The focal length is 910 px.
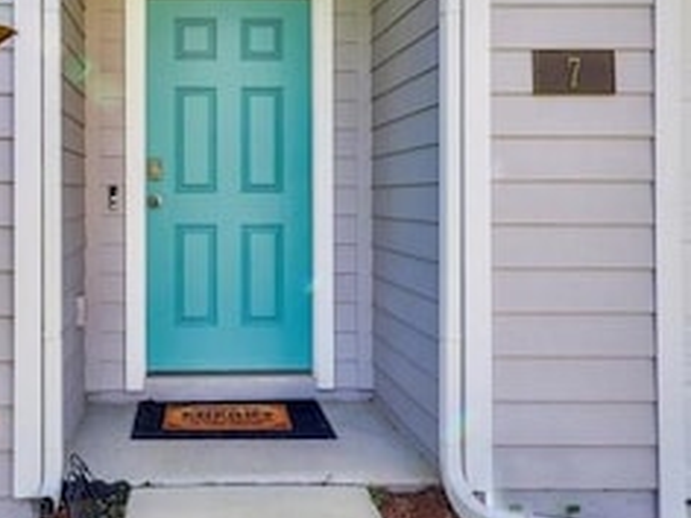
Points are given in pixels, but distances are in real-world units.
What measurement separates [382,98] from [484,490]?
1788mm

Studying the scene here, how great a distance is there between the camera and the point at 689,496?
3.60m

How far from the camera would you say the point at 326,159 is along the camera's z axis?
4336 mm

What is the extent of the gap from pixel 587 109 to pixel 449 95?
1.54 feet

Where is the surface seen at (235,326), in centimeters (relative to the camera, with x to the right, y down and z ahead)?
(-54, 32, 437)

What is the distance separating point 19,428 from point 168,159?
1675 mm

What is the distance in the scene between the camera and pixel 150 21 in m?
4.16

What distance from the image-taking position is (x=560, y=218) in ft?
10.7

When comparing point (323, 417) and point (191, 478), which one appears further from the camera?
point (323, 417)

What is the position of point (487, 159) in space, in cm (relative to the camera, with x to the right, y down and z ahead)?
(47, -35, 320)

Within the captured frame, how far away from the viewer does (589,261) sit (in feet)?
10.8

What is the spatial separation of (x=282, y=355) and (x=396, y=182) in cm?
106

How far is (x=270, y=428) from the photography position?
3.88 meters

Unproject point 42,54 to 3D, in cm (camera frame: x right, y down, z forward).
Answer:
(-103, -70, 293)

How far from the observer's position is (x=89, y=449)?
355 centimetres

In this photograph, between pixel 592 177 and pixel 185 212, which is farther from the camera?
pixel 185 212

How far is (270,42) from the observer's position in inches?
169

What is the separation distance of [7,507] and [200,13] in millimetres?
2406

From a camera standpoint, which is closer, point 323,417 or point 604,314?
point 604,314

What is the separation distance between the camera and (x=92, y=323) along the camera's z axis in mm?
4176

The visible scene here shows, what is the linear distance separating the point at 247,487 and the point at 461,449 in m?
0.76
